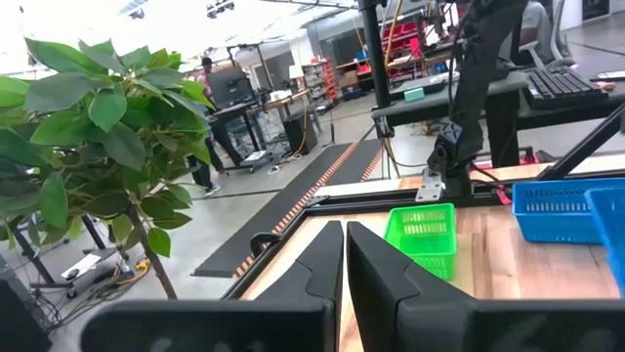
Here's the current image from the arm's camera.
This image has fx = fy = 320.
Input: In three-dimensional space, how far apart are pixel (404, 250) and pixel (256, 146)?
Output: 490.4 cm
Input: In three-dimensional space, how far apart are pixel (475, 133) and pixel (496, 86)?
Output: 47.0 cm
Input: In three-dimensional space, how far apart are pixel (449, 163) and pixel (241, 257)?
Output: 221.5 cm
